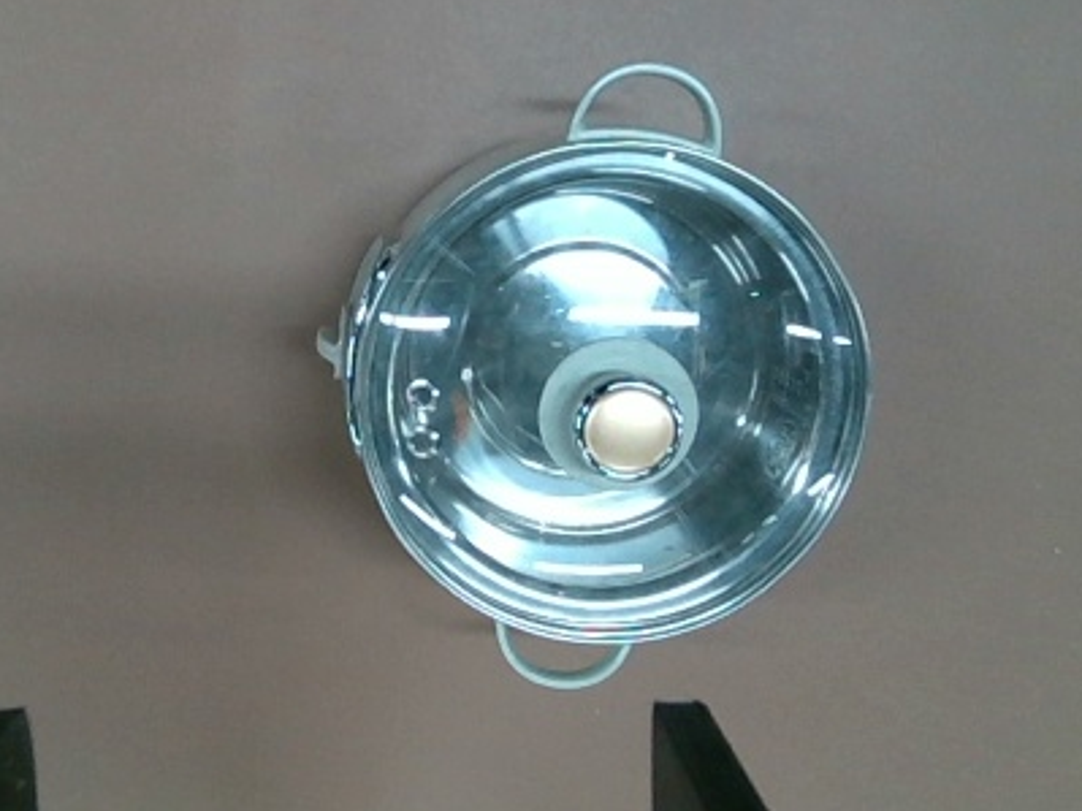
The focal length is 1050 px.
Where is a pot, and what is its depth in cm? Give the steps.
Location: (603, 362)
Edge pixels: (452, 180), (762, 589)
Apparent size = sqrt((762 - 452)^2 + (589 - 180)^2) = 513 px
Actual size: about 24.4 cm
Depth = focal length * actual size / apparent size = 1050 * 24.4 / 513 = 49.9 cm
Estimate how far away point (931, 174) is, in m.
0.595
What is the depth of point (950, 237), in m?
0.601
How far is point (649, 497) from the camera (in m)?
0.567
